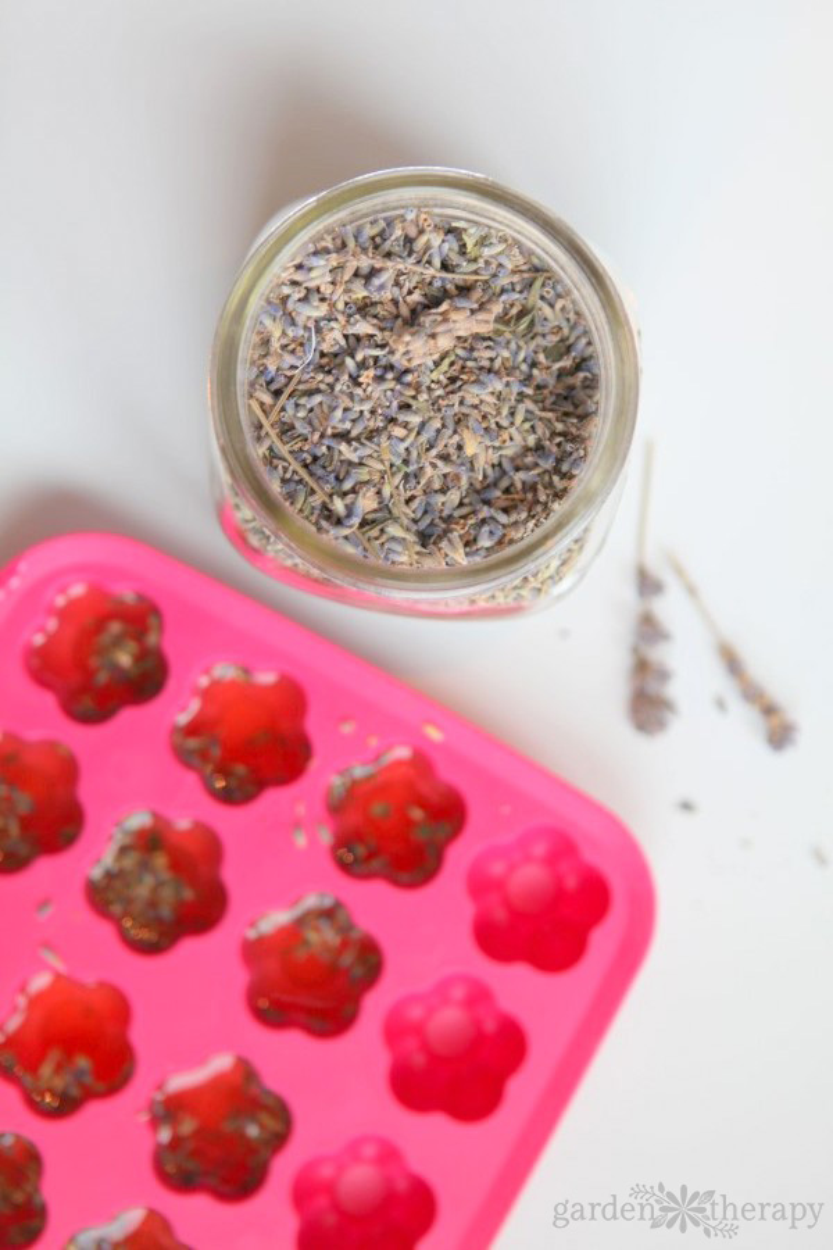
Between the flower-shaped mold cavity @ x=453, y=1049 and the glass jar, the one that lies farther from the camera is the flower-shaped mold cavity.
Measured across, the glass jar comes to 3 in.
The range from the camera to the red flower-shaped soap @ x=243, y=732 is 16 in.
